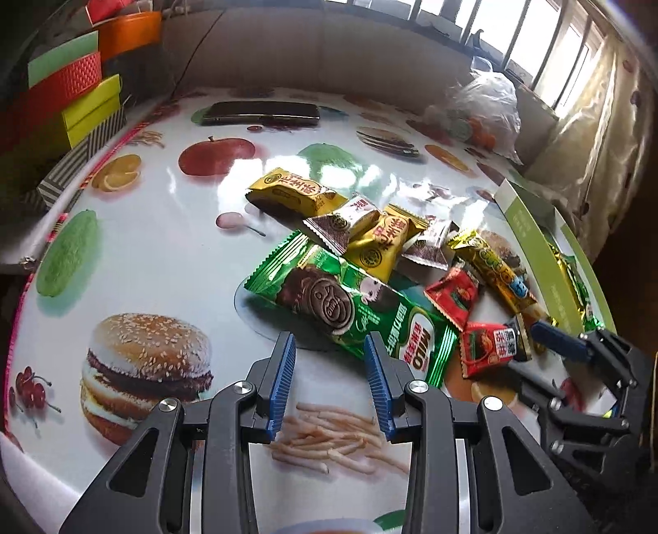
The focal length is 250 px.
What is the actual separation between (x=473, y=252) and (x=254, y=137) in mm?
260

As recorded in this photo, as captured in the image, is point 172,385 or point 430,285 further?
point 430,285

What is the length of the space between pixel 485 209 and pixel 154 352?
358 mm

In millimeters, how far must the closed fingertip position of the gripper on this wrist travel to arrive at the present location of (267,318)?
36

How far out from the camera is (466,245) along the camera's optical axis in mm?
192

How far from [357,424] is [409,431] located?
0.061 meters

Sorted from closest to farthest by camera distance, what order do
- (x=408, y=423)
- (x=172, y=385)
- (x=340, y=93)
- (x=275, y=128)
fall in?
(x=408, y=423)
(x=172, y=385)
(x=275, y=128)
(x=340, y=93)

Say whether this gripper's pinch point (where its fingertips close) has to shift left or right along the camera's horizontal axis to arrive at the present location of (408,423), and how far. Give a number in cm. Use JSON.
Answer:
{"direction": "right", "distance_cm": 2.5}

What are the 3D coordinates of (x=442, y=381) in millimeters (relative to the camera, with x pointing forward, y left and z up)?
(134, -70, -65)

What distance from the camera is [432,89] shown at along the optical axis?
434 millimetres

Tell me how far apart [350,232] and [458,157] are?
0.326 m

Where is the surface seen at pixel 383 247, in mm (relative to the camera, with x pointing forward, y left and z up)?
(167, -38, 19)

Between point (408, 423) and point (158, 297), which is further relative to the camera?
point (158, 297)

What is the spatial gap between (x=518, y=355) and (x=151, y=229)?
291mm

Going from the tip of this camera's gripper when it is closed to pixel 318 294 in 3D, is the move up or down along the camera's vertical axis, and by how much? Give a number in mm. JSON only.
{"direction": "up", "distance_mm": 24}

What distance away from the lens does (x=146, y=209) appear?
0.545 feet

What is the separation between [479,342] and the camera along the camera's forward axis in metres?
0.146

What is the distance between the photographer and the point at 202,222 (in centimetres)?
17.0

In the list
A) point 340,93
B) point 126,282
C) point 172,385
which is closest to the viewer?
point 172,385

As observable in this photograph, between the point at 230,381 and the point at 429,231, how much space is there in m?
0.173

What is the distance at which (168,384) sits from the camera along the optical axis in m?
0.106

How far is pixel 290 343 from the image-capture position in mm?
112

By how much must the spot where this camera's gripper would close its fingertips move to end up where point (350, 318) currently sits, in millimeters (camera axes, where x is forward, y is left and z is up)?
(5, -13, 11)

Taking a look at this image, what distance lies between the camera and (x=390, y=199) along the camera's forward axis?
227 millimetres

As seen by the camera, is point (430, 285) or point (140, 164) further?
point (140, 164)

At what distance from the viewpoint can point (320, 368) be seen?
0.426 feet

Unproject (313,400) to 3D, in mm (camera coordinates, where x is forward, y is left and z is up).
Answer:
(120, 7, -65)
